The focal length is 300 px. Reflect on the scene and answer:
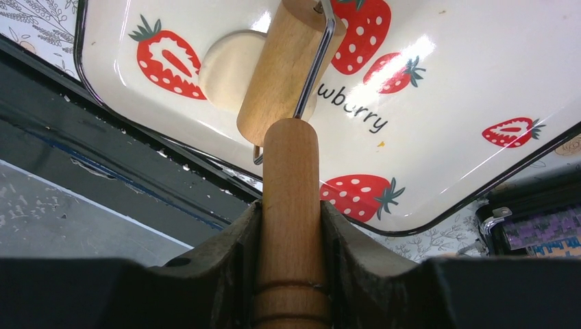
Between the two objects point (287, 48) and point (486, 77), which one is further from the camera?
point (486, 77)

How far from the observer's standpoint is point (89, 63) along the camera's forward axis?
21.5 cm

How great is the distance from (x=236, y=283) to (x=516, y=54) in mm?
243

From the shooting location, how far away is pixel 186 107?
0.248 meters

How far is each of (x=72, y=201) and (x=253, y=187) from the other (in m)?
0.214

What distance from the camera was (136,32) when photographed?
0.682 feet

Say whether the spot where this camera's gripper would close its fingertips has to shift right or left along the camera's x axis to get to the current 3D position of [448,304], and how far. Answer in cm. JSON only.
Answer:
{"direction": "right", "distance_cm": 1.9}

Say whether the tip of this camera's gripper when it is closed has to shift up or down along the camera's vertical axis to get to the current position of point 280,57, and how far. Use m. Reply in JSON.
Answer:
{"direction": "up", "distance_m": 0.083}

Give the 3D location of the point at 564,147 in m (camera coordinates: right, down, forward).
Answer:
(0.245, -0.019, 0.264)

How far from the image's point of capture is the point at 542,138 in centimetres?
24.8

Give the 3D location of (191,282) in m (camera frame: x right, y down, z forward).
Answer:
(-0.017, 0.020, 0.050)

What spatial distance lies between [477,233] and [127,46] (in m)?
0.383

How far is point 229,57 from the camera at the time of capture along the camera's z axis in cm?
21.4

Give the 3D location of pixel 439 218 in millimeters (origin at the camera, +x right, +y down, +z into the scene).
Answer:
(156, 55, 315)

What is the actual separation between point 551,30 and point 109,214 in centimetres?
44.7

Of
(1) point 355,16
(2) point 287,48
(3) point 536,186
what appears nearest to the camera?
(2) point 287,48

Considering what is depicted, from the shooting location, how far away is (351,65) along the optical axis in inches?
8.64

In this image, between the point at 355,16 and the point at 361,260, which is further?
the point at 355,16

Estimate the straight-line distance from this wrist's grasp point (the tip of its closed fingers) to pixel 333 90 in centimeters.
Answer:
12.0

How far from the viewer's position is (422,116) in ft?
0.806

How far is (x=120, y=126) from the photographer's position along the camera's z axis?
26.9 cm

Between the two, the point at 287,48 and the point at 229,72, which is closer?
the point at 287,48

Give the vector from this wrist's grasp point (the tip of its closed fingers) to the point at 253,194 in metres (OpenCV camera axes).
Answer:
(-0.043, 0.010, 0.172)

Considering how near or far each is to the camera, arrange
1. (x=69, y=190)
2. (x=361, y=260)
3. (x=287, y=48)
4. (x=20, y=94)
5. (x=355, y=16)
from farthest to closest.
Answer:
1. (x=69, y=190)
2. (x=20, y=94)
3. (x=355, y=16)
4. (x=287, y=48)
5. (x=361, y=260)

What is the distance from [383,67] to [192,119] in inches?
6.37

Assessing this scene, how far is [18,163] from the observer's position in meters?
0.300

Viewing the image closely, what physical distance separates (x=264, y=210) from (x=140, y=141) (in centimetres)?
20.5
